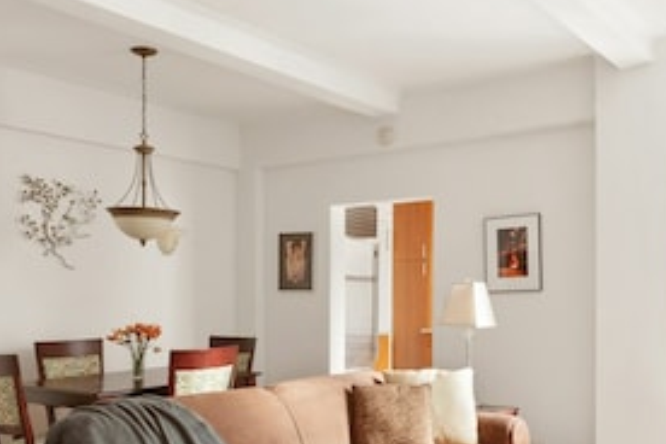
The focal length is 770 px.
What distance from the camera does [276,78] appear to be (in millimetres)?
5007

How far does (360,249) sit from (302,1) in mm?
3830

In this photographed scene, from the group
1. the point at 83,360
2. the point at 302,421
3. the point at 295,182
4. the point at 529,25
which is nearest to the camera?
the point at 302,421

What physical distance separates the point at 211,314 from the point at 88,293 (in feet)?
3.98

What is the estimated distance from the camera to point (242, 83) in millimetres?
5698

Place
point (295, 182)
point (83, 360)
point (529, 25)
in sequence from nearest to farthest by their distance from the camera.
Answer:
point (529, 25), point (83, 360), point (295, 182)

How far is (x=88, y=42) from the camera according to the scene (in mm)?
4938

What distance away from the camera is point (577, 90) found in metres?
4.97

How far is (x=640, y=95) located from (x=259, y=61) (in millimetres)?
2281

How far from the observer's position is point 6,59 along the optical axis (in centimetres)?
535

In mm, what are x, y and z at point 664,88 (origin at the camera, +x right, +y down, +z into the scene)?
(1943, -779, 4409)

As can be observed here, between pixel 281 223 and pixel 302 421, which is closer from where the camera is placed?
pixel 302 421

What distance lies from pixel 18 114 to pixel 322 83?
6.71ft

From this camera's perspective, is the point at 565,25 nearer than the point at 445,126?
Yes

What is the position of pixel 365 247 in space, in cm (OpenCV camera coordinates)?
(35, 27, 780)

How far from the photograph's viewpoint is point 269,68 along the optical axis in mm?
4867

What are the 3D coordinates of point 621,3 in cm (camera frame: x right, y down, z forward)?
(150, -112, 397)

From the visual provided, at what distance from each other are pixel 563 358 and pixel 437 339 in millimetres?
996

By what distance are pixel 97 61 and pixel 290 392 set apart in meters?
2.74

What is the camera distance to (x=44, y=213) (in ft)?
18.5

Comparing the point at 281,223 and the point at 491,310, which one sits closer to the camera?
the point at 491,310

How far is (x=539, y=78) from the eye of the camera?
5.17 m

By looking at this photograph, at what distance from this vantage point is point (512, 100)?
17.3ft
